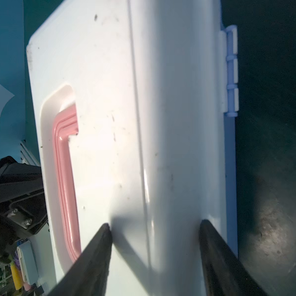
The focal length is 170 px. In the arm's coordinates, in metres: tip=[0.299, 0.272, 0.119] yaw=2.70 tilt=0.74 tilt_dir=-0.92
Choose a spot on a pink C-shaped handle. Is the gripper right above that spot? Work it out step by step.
Pink C-shaped handle: at (65, 179)
Where the gripper would land: (149, 234)
Gap right in the picture ≈ -0.075 m
Gap up in the picture ≈ 0.016 m
Picture right, in the arm's axes = (cos(yaw), sin(yaw)) = (cos(2.70), sin(2.70)) = (-0.904, 0.427)
Picture up, in the arm's axes = (-sin(yaw), cos(yaw)) = (-0.427, -0.904)
Move = gap right · picture right + gap up · picture up = -0.075 · (-0.904, 0.427) + 0.016 · (-0.427, -0.904) = (0.061, -0.046) m
New position = tip + move = (0.299, 0.272) + (0.061, -0.046) = (0.360, 0.226) m
Distance to move = √(0.061² + (-0.046)²) = 0.076 m
Lined up (within 0.02 m)? 0.076 ≥ 0.02, so no
